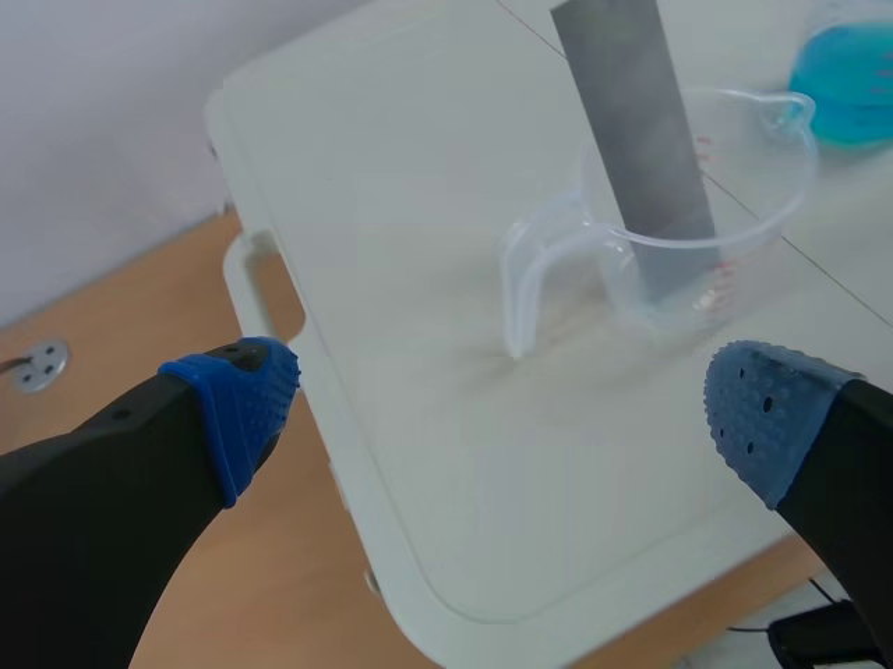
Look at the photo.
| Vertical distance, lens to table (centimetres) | 26.0 |
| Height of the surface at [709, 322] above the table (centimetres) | 0.0 |
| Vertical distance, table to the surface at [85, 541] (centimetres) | 20.0 |
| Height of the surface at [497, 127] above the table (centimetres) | 0.0 |
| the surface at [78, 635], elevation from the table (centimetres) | 19.5 |
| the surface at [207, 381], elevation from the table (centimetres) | 19.0 |
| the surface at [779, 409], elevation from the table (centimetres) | 16.9 |
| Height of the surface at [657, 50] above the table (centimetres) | 10.6 |
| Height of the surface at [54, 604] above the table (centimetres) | 20.1 |
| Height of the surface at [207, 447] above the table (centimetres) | 18.2 |
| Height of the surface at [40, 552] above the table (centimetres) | 20.6 |
